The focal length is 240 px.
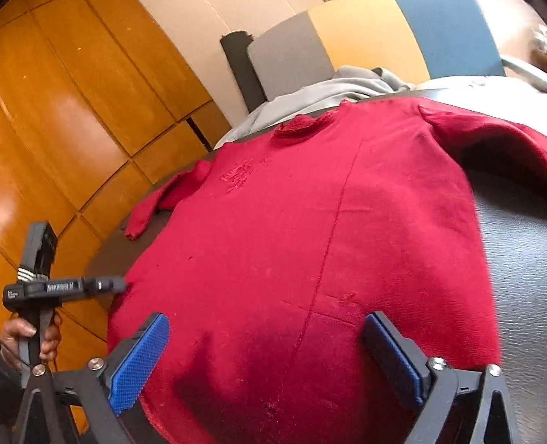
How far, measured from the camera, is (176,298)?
0.184 metres

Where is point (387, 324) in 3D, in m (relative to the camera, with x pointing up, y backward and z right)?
(-0.042, -0.084, 0.049)

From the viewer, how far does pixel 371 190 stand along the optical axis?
161 millimetres

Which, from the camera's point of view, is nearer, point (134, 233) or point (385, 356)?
point (385, 356)

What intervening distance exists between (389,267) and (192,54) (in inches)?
67.28

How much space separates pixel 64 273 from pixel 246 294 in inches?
39.64

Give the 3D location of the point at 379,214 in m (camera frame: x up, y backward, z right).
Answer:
(0.006, -0.142, 0.069)

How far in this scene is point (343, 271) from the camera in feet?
0.406

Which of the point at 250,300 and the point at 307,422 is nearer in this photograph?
the point at 307,422

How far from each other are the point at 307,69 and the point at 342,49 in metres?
0.190

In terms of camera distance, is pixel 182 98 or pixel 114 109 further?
pixel 182 98

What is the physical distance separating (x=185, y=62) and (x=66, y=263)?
4.708ft

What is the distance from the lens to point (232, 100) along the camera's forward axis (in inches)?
56.43

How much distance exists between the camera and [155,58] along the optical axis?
1078 mm

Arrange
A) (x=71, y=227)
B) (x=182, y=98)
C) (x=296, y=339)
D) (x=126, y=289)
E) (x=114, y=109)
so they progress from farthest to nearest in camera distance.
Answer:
(x=182, y=98) > (x=114, y=109) > (x=71, y=227) > (x=126, y=289) > (x=296, y=339)

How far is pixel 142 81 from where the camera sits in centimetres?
102.8

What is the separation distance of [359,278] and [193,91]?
163.8 cm

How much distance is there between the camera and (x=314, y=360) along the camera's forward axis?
0.096 metres

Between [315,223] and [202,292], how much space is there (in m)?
0.102

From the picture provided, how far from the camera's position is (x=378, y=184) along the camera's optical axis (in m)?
0.163

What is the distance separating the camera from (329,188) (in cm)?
19.2

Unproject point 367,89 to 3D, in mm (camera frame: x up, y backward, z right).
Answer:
(449, -651, 314)

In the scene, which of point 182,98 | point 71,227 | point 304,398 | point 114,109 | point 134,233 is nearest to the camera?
point 304,398
